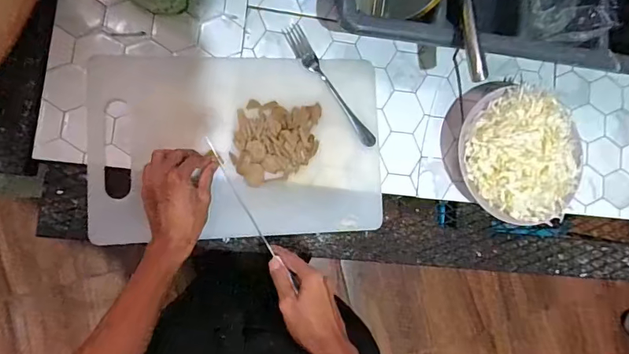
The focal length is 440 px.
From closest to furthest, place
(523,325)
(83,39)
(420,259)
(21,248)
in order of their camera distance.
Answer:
1. (83,39)
2. (420,259)
3. (21,248)
4. (523,325)

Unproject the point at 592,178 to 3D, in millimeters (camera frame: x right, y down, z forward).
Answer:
(443, 1, 726)

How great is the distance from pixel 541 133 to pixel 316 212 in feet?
1.084

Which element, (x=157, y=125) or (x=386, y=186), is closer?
(x=157, y=125)

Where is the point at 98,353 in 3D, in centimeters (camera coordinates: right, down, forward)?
(-18.1, 14.7, 37.2)

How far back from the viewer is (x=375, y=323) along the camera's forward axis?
4.660ft

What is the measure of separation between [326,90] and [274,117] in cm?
8.8

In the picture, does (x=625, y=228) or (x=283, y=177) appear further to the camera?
(x=625, y=228)

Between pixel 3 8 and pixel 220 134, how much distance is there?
0.954 ft

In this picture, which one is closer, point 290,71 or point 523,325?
point 290,71

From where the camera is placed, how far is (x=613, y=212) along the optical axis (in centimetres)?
73.0

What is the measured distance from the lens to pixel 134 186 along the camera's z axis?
0.584 m

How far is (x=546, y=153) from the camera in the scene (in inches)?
24.34

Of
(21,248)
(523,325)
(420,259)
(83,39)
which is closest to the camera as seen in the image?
(83,39)

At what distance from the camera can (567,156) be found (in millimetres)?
640

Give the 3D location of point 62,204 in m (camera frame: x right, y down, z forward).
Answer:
(-0.332, 0.036, 0.572)

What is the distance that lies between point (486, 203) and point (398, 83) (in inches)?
8.49

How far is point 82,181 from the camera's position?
571 millimetres

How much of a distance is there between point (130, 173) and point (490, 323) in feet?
4.355

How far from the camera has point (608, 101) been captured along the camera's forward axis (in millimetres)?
731

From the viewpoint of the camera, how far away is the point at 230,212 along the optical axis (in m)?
0.612

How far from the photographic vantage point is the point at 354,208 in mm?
644

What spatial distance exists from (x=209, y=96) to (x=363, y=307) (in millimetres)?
1014
